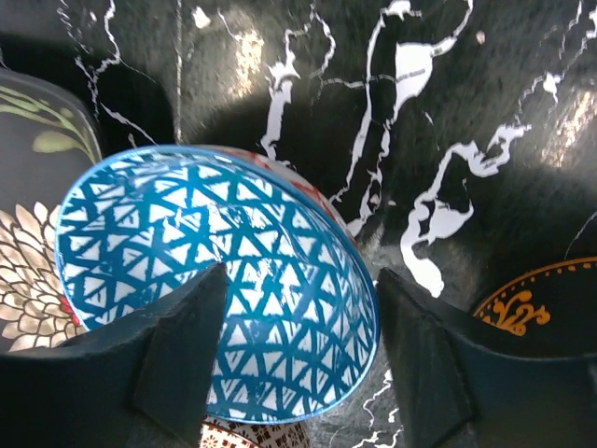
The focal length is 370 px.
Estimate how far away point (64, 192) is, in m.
0.180
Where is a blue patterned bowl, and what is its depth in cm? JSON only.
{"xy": [156, 214], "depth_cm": 15.0}
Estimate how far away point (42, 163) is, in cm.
17.4
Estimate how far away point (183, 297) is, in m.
0.108
